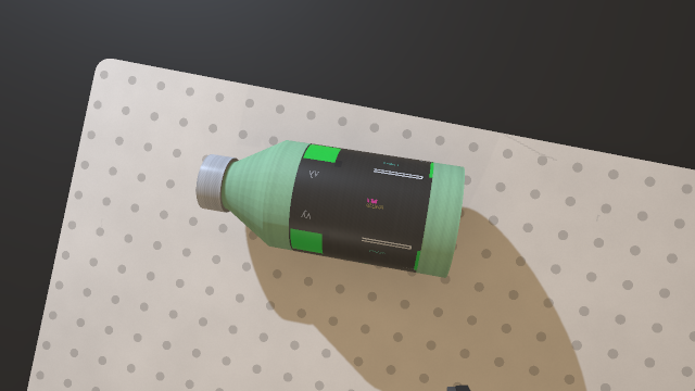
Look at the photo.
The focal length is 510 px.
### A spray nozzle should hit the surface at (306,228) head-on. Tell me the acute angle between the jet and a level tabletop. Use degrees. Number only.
60

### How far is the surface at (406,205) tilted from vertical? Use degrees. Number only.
82

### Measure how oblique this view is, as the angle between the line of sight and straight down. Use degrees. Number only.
7

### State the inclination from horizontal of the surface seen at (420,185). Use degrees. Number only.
31

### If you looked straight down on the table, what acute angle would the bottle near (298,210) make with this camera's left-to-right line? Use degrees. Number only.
9

